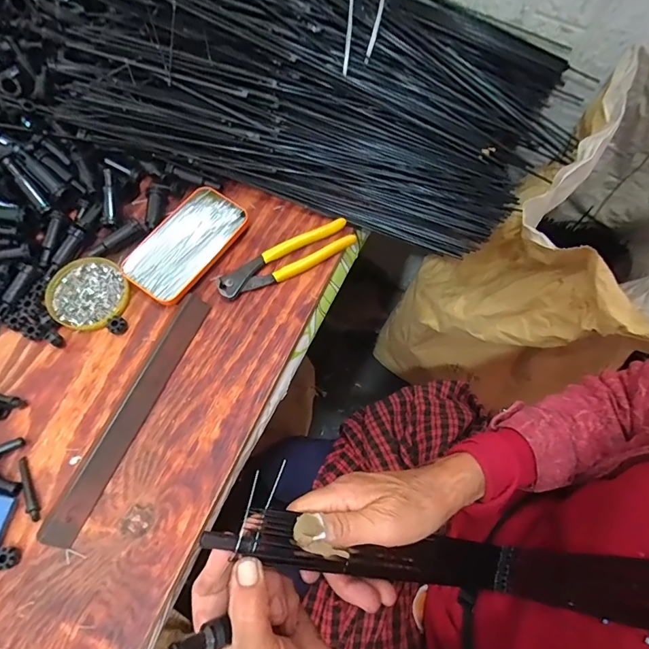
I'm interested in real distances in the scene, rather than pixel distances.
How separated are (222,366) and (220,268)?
12.1 centimetres

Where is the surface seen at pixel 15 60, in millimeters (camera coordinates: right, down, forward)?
(-389, -330, 588)

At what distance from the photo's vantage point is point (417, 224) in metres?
0.508

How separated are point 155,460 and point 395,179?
0.421 meters

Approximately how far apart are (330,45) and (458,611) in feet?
2.142

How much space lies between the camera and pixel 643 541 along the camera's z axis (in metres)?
0.212

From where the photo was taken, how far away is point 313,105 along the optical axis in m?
0.550

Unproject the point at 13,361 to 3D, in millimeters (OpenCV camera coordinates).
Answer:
(-328, 42, 463)

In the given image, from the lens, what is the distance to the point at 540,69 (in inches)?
22.26

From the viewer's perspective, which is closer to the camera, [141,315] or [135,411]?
[135,411]

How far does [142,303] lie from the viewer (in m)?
0.483

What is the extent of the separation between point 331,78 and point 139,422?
45.9cm

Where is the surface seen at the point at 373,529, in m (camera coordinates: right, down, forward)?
(0.034, 0.140, 0.270)

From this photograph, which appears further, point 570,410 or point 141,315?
point 141,315

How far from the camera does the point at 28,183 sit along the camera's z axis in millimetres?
510

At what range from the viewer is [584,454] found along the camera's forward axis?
0.326 metres

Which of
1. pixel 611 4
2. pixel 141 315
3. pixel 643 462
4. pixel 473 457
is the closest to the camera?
pixel 643 462

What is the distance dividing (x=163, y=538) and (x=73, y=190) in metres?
0.408

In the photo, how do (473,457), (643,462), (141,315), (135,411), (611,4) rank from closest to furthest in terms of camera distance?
1. (643,462)
2. (473,457)
3. (135,411)
4. (141,315)
5. (611,4)

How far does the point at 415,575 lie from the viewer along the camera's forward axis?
0.301 meters

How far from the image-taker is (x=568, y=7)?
1.791 ft

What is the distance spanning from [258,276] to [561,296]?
35.2cm

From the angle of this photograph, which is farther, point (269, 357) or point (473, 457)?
point (269, 357)
